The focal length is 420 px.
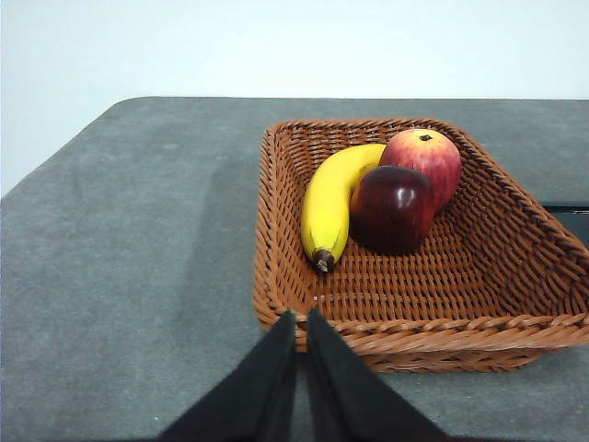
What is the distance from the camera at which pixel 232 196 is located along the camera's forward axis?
0.424 m

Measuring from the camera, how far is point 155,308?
0.289m

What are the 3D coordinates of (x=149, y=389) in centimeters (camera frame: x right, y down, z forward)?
(-8.5, 9.4, 23.5)

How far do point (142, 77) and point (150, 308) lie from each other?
1.718ft

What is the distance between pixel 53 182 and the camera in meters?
0.441

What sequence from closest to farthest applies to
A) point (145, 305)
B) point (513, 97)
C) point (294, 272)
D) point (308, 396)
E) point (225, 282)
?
point (308, 396), point (294, 272), point (145, 305), point (225, 282), point (513, 97)

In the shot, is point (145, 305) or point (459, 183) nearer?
point (145, 305)

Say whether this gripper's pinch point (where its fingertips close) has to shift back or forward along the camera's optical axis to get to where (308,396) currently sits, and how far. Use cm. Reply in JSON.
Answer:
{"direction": "forward", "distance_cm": 11.0}

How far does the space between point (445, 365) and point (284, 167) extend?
21.7cm

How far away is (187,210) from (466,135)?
0.904 feet

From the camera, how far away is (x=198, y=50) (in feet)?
2.208

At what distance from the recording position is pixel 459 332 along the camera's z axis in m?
0.195

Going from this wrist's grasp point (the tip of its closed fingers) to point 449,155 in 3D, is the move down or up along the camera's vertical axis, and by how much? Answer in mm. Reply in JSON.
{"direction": "up", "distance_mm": 84}

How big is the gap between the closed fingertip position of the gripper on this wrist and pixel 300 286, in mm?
153

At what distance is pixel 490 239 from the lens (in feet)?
1.020

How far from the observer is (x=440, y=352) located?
8.72 inches

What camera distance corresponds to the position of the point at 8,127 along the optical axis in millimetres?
704

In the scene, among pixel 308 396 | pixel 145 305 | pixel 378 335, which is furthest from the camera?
pixel 145 305

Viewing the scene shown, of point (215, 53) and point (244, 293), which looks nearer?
point (244, 293)

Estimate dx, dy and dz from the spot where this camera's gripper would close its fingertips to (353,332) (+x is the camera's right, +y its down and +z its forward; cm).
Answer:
(2.4, 2.3, 7.4)

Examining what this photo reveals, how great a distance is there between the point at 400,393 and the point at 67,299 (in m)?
0.231

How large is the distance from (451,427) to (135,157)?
1.435ft

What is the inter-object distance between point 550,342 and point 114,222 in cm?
34.4

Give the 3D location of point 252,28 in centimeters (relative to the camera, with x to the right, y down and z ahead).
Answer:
(-7.7, -30.4, 66.0)

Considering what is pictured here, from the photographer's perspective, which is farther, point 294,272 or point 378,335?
point 294,272

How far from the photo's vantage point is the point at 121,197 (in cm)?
41.8

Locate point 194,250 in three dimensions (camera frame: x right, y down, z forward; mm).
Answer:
(-88, 24, 346)
